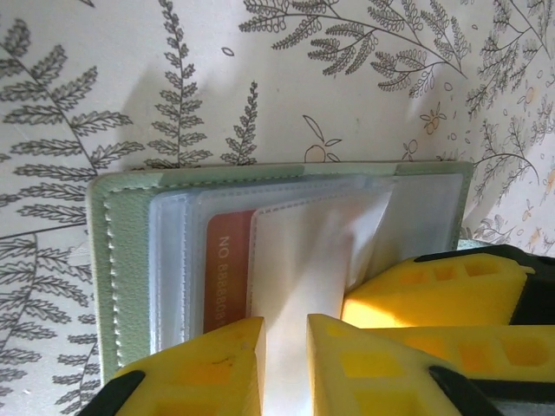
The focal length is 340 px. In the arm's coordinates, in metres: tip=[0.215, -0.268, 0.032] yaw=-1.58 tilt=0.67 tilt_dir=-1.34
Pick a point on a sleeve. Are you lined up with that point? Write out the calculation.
Sleeve: at (303, 261)
Where the gripper would land if it went straight down: (271, 319)
Gap right in the image ≈ 0.012 m
Gap up in the image ≈ 0.015 m
Image right, in the arm's axes = (cos(yaw), sin(yaw)) = (cos(-1.58), sin(-1.58)) = (-0.009, -1.000)
Image up, in the arm's axes = (-sin(yaw), cos(yaw)) = (1.000, -0.009)
Move = gap right * image right + gap up * image up = 0.012 * (-0.009, -1.000) + 0.015 * (1.000, -0.009) = (0.015, -0.012) m
New position = tip + move = (0.215, -0.268) + (0.015, -0.012) = (0.230, -0.280) m
Length of the move = sqrt(0.015^2 + (-0.012)^2) = 0.019 m
Lined up (within 0.02 m)? 0.019 < 0.02, so yes
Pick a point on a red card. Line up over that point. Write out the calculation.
Red card: at (227, 277)
Where the gripper would land if it went straight down: (271, 319)
Gap right in the image ≈ -0.014 m
Gap up in the image ≈ 0.019 m
Image right, in the arm's axes = (cos(yaw), sin(yaw)) = (cos(-1.58), sin(-1.58)) = (-0.009, -1.000)
Image up, in the arm's axes = (-sin(yaw), cos(yaw)) = (1.000, -0.009)
Move = gap right * image right + gap up * image up = -0.014 * (-0.009, -1.000) + 0.019 * (1.000, -0.009) = (0.019, 0.014) m
New position = tip + move = (0.215, -0.268) + (0.019, 0.014) = (0.234, -0.254) m
Length of the move = sqrt(0.019^2 + 0.014^2) = 0.024 m
Lined up before the move (within 0.02 m)? 0.024 >= 0.02, so no
